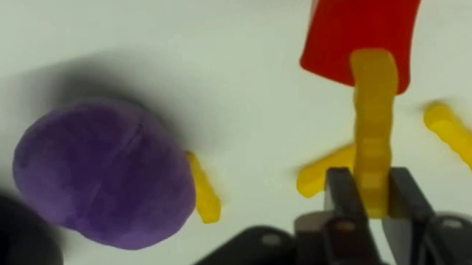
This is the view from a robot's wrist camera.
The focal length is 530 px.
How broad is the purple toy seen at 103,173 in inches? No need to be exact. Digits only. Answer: 3
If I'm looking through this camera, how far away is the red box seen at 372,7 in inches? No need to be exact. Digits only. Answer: 7
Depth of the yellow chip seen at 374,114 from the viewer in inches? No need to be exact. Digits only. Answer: 6
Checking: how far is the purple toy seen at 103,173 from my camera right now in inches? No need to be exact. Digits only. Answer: 9
